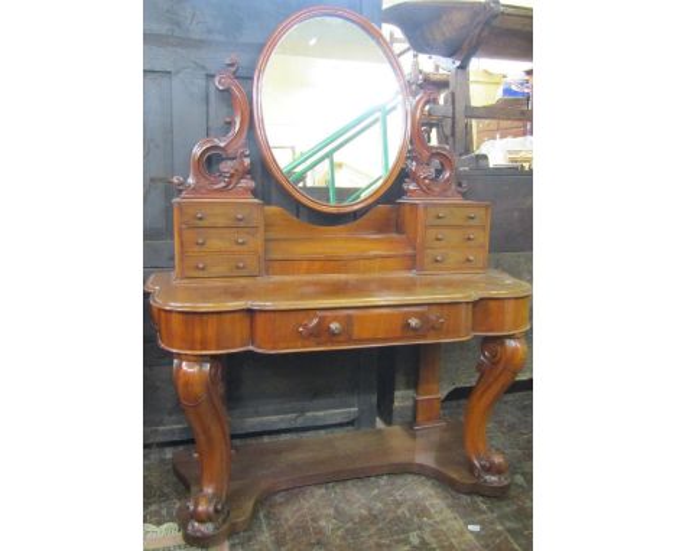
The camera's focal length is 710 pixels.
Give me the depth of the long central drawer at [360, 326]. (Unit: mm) 2050 millimeters or so.
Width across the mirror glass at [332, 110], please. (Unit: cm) 49 centimeters
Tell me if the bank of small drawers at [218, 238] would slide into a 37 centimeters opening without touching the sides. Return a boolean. True
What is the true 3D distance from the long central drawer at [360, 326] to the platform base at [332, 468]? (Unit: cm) Just about 65 centimeters.
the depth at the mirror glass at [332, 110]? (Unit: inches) Somewhere near 96 inches.
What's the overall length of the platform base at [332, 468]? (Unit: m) Best guess, 1.13 meters.
